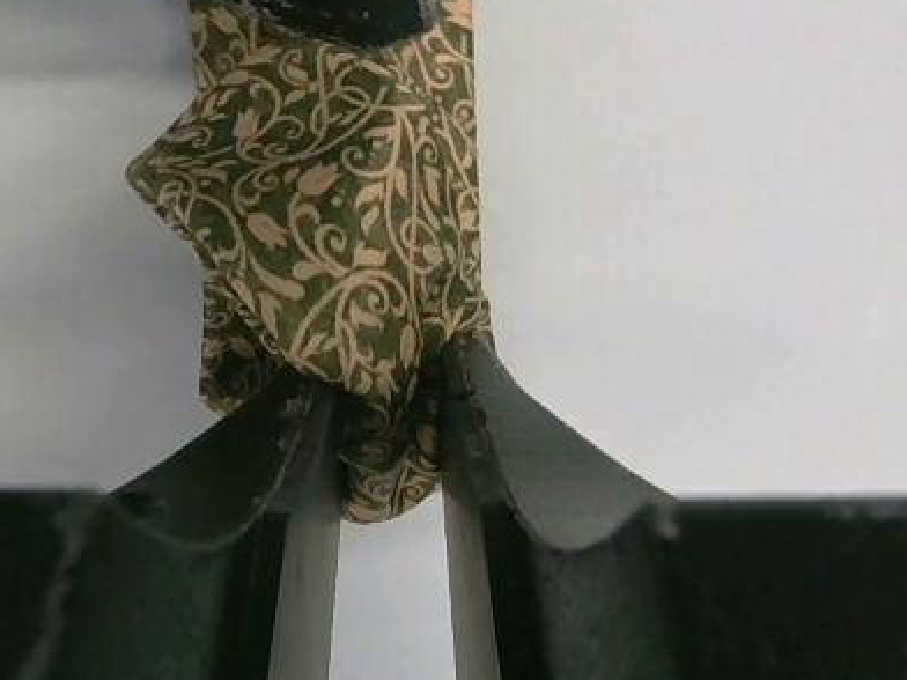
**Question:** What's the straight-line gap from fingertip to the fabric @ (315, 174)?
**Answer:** approximately 3.1 centimetres

